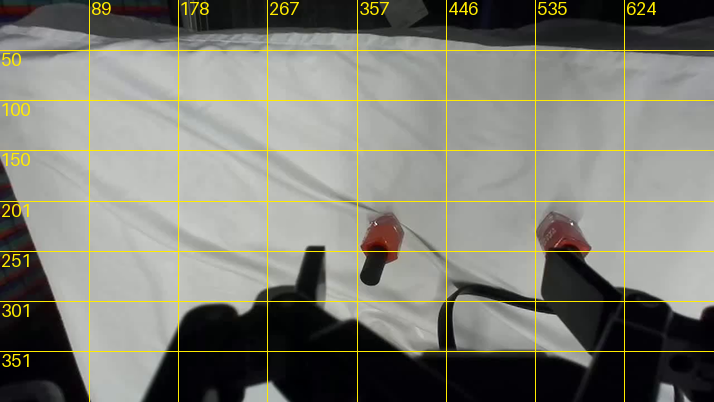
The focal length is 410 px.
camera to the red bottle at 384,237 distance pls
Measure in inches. I'd estimate 15 inches.
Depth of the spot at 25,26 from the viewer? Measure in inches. 16 inches.
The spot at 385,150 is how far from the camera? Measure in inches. It's 15 inches away.
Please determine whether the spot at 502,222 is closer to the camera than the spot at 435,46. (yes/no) No
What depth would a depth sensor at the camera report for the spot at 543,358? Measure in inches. The depth is 4 inches.
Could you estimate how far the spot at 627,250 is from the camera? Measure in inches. Roughly 14 inches from the viewpoint.
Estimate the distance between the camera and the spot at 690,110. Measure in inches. It's about 12 inches away.
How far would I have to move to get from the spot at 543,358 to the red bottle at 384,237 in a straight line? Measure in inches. Around 11 inches.
